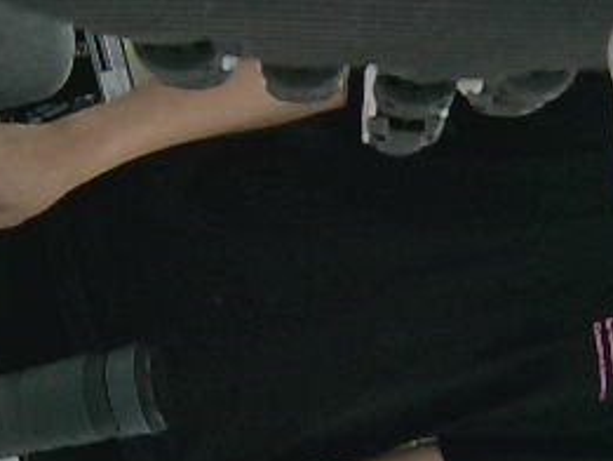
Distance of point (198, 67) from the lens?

13.5 cm

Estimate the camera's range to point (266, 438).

114.7 cm

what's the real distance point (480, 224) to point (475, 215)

1.1 cm

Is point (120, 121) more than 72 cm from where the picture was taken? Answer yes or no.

yes

